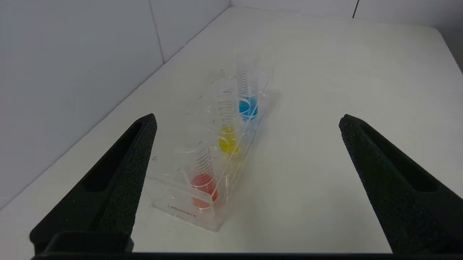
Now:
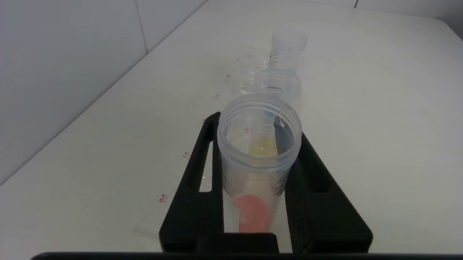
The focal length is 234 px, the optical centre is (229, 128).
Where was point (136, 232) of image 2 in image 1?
[144, 187]
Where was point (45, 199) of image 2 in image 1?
[89, 164]
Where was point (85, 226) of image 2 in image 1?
hidden
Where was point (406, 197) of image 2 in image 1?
[343, 176]
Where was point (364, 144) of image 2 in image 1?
[322, 137]
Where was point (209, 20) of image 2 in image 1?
[218, 33]
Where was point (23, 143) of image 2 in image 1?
[76, 128]
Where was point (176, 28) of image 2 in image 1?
[189, 41]
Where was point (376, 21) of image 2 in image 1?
[370, 31]
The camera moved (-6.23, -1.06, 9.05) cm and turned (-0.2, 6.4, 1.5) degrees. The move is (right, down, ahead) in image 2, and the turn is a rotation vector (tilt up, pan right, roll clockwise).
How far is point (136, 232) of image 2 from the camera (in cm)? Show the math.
In image 1: (144, 187)
Lens distortion: small
Without the rotation = (144, 187) rotated by (0.2, -6.4, -1.5) degrees = (115, 192)
Parallax in y = 192 - 232 = -40 px
Pixels from centre = 192 - 128 = 64 px
Depth = (focal length * move down - pixels from centre * move ahead) / parallax = (234 * (-1.06) - 64 * 9.05) / (-40) = (-248.04 - 579.2) / (-40) = -827.24 / (-40) = 20.7 cm
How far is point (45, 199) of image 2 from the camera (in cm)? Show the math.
In image 1: (89, 164)
Lens distortion: small
Without the rotation = (89, 164) rotated by (0.2, -6.4, -1.5) degrees = (52, 170)
Parallax in y = 170 - 199 = -29 px
Pixels from centre = 170 - 128 = 42 px
Depth = (focal length * move down - pixels from centre * move ahead) / parallax = (234 * (-1.06) - 42 * 9.05) / (-29) = (-248.04 - 380.1) / (-29) = -628.14 / (-29) = 21.7 cm
